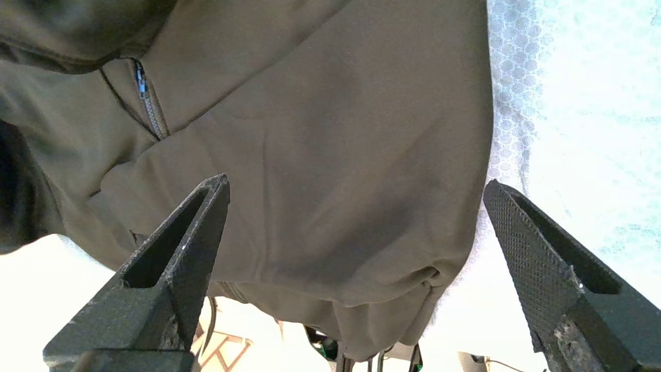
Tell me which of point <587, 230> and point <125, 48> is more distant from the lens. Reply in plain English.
Farther: point <125, 48>
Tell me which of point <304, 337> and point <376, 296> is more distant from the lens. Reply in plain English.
Farther: point <304, 337>
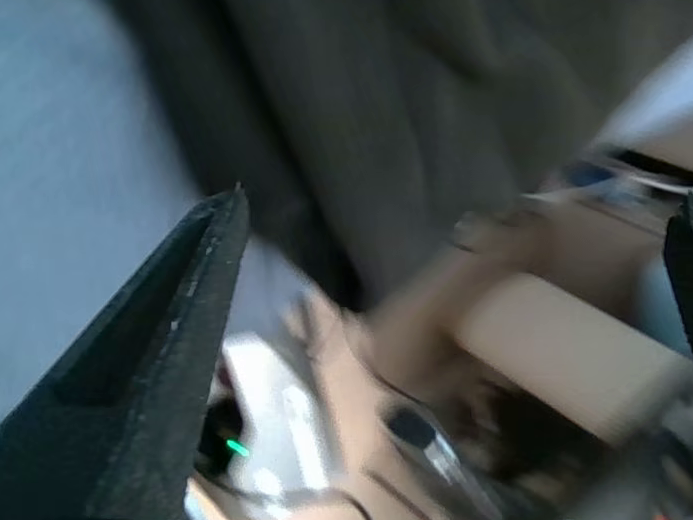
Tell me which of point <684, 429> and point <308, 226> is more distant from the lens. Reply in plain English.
Farther: point <684, 429>
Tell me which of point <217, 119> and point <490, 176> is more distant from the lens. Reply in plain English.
Farther: point <490, 176>
